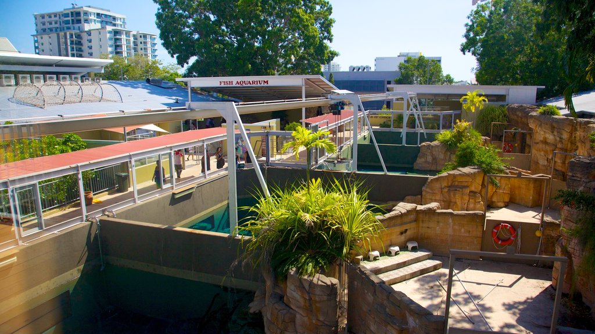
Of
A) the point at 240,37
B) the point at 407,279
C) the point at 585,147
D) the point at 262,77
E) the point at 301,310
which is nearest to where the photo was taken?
the point at 301,310

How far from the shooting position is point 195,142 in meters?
16.0

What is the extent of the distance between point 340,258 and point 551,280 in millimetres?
5262

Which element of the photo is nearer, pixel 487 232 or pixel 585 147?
pixel 487 232

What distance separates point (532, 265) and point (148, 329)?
9.08 m

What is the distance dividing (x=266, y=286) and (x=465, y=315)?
3.73m

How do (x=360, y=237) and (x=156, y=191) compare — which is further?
(x=156, y=191)

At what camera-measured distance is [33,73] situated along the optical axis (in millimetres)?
20594

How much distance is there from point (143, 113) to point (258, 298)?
4.71m

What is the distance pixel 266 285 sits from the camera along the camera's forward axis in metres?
8.04

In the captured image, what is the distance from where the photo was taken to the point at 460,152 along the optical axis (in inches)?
619

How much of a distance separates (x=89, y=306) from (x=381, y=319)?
23.7 feet

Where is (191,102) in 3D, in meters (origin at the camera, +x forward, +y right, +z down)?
(10.41, -2.68, -1.63)

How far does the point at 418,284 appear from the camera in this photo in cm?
910

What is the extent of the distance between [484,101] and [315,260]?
82.7ft

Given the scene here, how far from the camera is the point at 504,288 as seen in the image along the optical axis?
879 cm

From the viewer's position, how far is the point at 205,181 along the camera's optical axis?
16109 millimetres

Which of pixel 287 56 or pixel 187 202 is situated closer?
pixel 187 202

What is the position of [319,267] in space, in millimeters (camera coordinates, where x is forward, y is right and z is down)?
(7156, 379, 1745)

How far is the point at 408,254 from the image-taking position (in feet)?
33.6

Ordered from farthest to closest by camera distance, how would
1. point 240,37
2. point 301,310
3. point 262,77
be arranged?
1. point 240,37
2. point 262,77
3. point 301,310

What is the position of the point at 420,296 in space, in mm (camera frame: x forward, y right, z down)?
(8516, 2546, 2690)

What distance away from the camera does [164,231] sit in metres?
10.1
